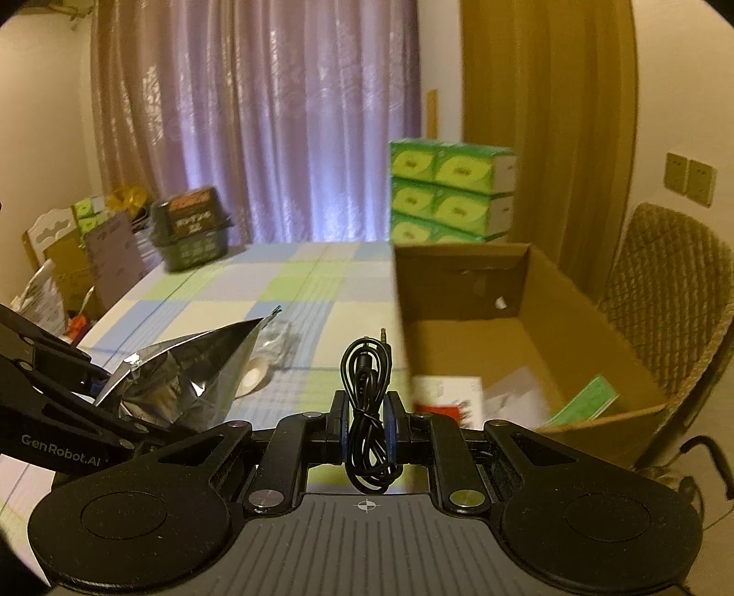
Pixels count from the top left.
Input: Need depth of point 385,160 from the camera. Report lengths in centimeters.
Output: Around 147.9 centimeters.
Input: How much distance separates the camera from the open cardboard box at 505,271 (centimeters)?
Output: Looks like 48.4 centimeters.
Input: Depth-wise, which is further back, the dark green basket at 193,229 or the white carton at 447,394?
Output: The dark green basket is farther.
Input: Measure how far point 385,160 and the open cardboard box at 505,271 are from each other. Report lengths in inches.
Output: They're about 47.2 inches apart.
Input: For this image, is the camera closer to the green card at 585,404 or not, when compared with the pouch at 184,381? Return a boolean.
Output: false
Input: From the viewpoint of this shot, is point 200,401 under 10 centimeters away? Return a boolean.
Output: false
